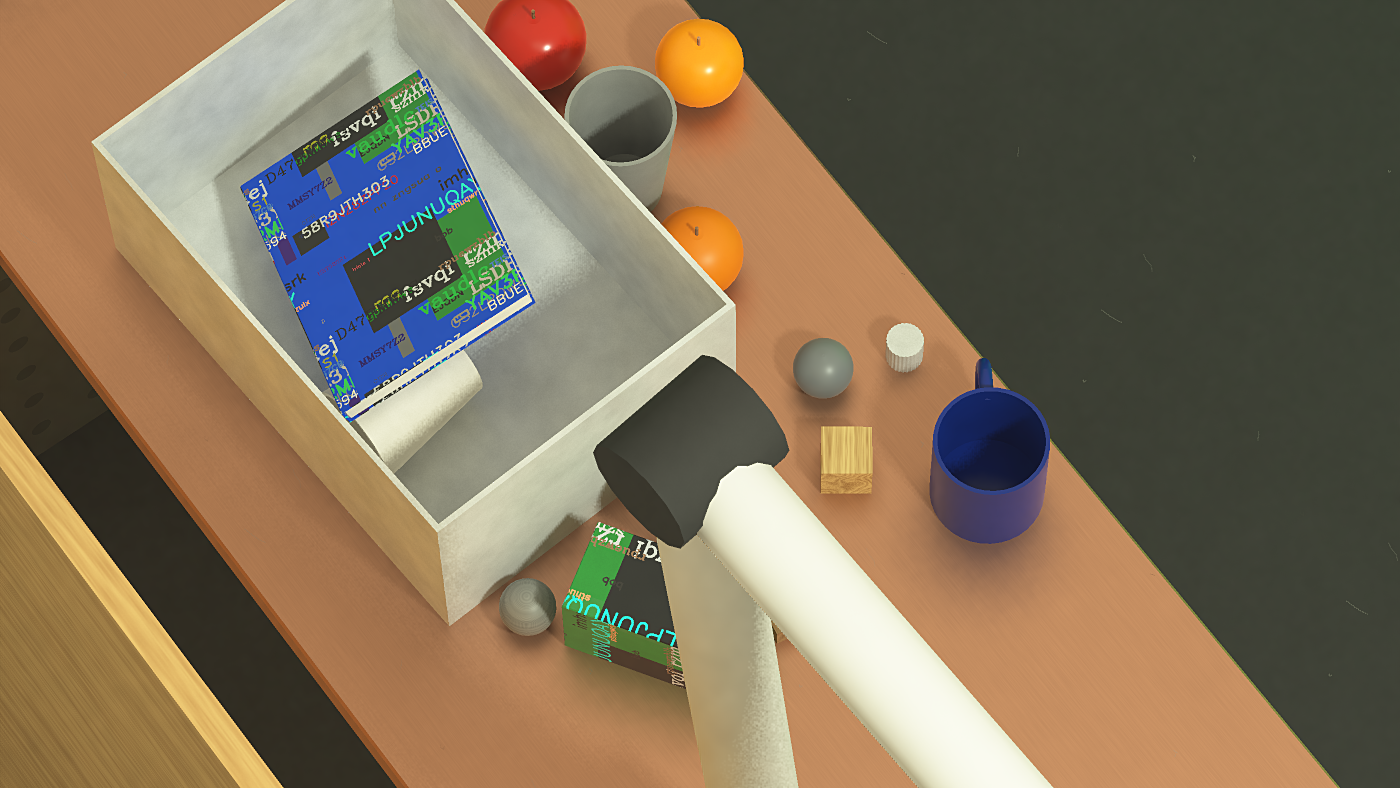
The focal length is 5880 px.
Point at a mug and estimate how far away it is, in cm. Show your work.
Pixel: (989, 462)
Edges: (979, 542), (997, 388)
Apparent span = √((997 − 979)² + (542 − 388)²) = 155 px
True span ≈ 11.0 cm
Distance from the camera = focal length × true span / apparent span = 5880 × 11.0 / 155 = 417.3 cm
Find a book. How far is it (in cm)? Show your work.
Pixel: (386, 246)
Edges: (287, 292), (484, 197)
Apparent span = √((484 − 287)² + (292 − 197)²) = 219 px
True span ≈ 15.7 cm
Distance from the camera = focal length × true span / apparent span = 5880 × 15.7 / 219 = 421.5 cm
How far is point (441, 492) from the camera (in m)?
4.117
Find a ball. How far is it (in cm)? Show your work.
Pixel: (527, 606)
Edges: (527, 578), (527, 635)
Apparent span = 635 − 578 = 57 px
True span ≈ 3.9 cm
Distance from the camera = focal length × true span / apparent span = 5880 × 3.9 / 57 = 402.3 cm
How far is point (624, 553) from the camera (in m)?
4.020
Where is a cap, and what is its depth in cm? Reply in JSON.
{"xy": [904, 347], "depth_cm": 413.3}
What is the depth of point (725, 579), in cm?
340.5
